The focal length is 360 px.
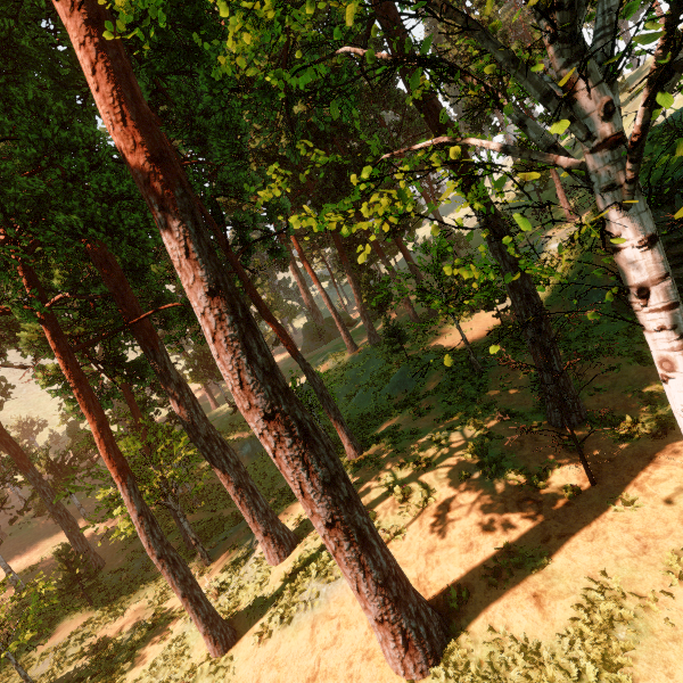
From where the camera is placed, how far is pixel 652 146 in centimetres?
1823

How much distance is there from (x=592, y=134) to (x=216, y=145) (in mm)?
10834

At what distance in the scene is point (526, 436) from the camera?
13.1 metres

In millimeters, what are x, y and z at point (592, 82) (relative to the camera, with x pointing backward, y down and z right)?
(-4706, -3330, 3236)

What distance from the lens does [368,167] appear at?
5051 millimetres

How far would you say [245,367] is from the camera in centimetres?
671

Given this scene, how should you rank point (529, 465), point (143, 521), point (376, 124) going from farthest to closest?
point (376, 124)
point (529, 465)
point (143, 521)

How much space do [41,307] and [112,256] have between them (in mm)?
5724

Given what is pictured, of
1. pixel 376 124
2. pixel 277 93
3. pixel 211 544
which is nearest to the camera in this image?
pixel 277 93

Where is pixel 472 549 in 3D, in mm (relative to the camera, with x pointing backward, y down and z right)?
(-9646, 5606, 3547)

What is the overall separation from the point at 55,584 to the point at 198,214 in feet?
93.8

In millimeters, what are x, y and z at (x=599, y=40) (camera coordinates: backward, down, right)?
(-5422, -4452, 3822)

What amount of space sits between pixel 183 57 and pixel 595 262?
889 inches

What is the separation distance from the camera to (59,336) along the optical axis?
1054 cm

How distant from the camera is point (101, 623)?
17035 millimetres

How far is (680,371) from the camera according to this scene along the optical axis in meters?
5.33

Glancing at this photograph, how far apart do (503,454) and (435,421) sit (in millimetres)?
4452

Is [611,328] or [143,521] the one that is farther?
[611,328]

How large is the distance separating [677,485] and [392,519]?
778cm

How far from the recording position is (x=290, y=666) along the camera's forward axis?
30.5 ft

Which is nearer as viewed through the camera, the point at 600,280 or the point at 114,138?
the point at 114,138

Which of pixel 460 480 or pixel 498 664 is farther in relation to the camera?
pixel 460 480

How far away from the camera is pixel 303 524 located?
1483cm
